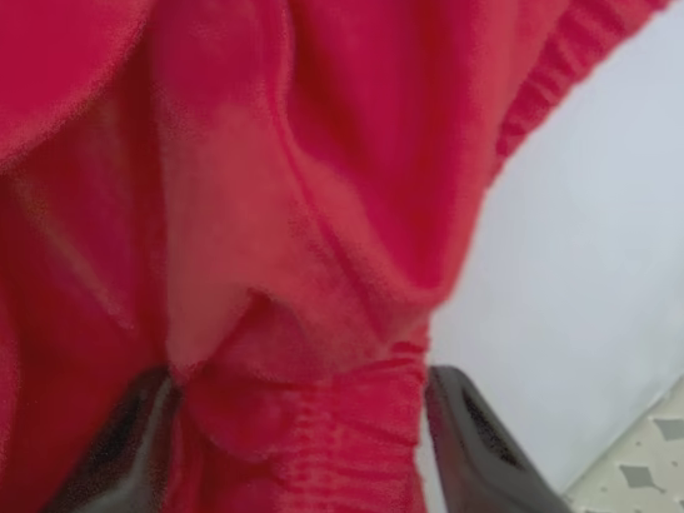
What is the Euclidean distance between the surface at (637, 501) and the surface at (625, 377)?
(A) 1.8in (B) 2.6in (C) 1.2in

(A)

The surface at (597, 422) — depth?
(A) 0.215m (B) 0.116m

(A)

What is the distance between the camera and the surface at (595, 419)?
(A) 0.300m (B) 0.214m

(B)

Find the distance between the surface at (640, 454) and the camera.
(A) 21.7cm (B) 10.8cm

(A)

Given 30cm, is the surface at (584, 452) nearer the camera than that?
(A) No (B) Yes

(B)

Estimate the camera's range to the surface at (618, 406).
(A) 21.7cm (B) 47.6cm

(A)

